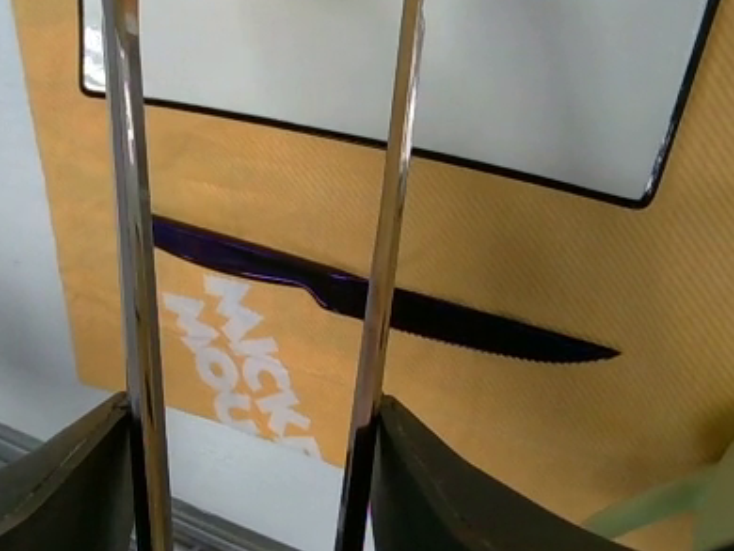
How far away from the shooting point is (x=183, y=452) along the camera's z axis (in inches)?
15.71

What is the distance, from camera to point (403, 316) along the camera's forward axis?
30.2 centimetres

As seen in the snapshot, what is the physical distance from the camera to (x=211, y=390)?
1.198ft

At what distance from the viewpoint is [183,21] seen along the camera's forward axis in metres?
0.270

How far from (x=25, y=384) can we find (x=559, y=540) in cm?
42.5

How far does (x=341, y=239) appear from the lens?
0.297m

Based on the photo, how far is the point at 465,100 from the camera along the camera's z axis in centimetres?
24.6

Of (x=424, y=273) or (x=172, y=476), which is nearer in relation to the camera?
(x=424, y=273)

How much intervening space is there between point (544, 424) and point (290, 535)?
168 millimetres

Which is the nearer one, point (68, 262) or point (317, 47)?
point (317, 47)

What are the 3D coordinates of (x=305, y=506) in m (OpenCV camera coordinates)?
(-0.032, 0.121, 0.378)

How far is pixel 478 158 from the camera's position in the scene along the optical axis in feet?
0.815

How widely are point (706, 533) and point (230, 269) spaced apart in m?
0.207

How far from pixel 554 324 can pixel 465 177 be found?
0.063 m

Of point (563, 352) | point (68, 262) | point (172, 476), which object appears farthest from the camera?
point (172, 476)

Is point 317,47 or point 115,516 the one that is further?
point 317,47

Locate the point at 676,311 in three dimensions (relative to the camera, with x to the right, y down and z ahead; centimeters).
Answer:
(10.3, 1.2, 25.7)

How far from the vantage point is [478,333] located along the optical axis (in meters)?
0.292

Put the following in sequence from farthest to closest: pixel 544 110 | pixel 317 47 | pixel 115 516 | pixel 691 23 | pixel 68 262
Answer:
1. pixel 68 262
2. pixel 317 47
3. pixel 544 110
4. pixel 691 23
5. pixel 115 516

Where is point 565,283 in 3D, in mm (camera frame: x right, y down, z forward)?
(69, 3, 270)

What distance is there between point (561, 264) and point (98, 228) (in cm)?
21.4

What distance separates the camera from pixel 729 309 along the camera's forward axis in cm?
25.3

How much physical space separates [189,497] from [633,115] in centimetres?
31.5
